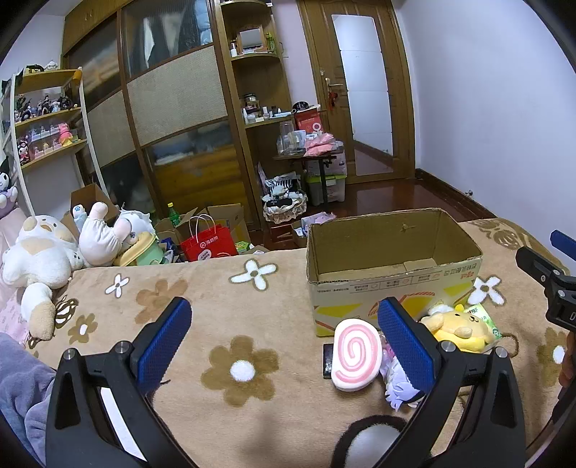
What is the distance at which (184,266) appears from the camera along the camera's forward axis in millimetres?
514

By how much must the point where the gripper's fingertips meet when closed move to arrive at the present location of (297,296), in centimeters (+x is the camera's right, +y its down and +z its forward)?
(2.2, 7.2, 24.6)

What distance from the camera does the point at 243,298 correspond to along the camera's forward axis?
39.5 cm

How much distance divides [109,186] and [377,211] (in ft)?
6.927

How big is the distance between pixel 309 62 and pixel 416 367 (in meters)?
2.011

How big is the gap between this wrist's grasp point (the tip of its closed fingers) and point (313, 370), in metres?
0.192

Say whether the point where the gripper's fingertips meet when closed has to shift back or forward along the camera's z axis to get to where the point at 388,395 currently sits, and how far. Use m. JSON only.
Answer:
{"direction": "forward", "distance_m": 0.032}

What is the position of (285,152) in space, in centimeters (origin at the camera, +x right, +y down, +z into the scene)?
(0.3, -49.6, 126.8)

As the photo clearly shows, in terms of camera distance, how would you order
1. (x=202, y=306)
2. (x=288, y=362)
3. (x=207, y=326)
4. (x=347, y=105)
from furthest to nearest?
(x=347, y=105) → (x=202, y=306) → (x=207, y=326) → (x=288, y=362)

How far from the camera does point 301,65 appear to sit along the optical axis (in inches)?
56.44

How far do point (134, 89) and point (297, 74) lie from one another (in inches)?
49.45

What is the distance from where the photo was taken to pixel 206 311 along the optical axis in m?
0.378

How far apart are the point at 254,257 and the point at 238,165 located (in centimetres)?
100.2

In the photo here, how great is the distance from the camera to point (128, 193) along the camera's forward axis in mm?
1430

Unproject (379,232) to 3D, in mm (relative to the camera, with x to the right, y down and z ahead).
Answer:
(160, -5, 356)

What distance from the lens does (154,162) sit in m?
1.306

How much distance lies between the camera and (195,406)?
0.217m

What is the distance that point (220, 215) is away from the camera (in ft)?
4.189

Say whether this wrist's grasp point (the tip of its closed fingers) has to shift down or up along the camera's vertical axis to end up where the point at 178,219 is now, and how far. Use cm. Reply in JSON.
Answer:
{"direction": "up", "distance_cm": 12.6}

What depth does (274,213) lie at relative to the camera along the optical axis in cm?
129.5

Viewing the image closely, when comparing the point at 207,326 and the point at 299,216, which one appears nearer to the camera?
the point at 207,326

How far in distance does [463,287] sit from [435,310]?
0.175 ft

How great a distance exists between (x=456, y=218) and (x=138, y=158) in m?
2.280

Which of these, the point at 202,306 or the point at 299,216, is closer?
the point at 202,306

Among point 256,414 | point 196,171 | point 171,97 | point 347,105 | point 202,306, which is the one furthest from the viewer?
point 347,105

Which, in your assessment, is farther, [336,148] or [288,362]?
[336,148]

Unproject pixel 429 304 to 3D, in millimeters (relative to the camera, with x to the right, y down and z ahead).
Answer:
(198, 95, 247)
